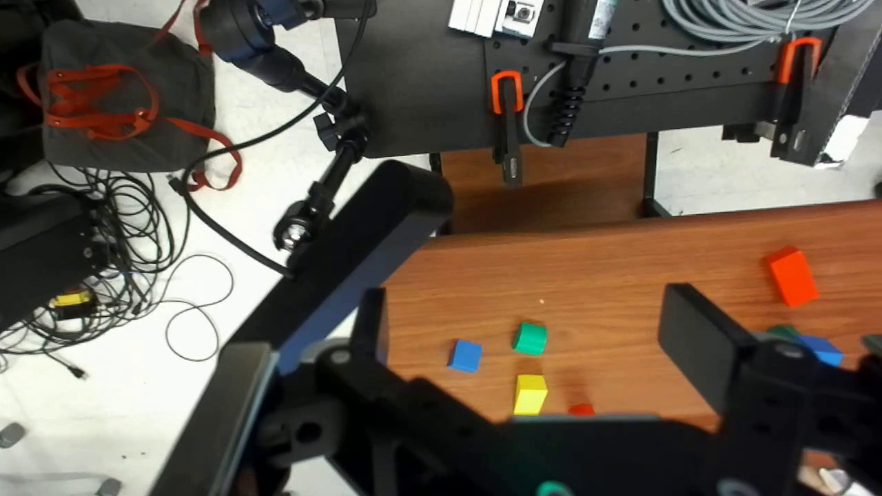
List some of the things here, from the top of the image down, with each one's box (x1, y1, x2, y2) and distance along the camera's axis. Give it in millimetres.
- gray bag: [37, 20, 231, 172]; 1067 mm
- orange and black clamp: [770, 37, 823, 158]; 470 mm
- orange and black clamp: [491, 70, 524, 187]; 488 mm
- black cable bundle: [0, 164, 234, 378]; 1454 mm
- red block: [765, 247, 819, 307]; 523 mm
- green block: [513, 322, 547, 355]; 569 mm
- green block: [766, 324, 799, 341]; 542 mm
- blue block: [798, 335, 843, 366]; 491 mm
- blue block: [448, 340, 482, 373]; 582 mm
- yellow block: [513, 375, 548, 415]; 588 mm

